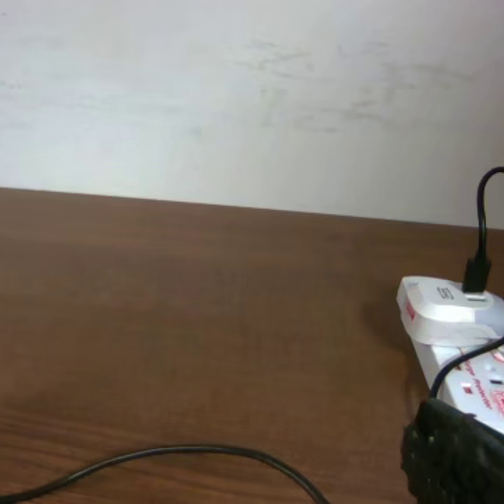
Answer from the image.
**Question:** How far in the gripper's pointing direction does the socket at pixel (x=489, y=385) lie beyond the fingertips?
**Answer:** About 17.0 cm along the axis.

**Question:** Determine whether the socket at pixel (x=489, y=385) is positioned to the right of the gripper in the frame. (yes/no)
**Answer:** yes

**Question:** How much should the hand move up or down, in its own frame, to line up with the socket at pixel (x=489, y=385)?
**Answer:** Move the gripper 13.9 cm down.

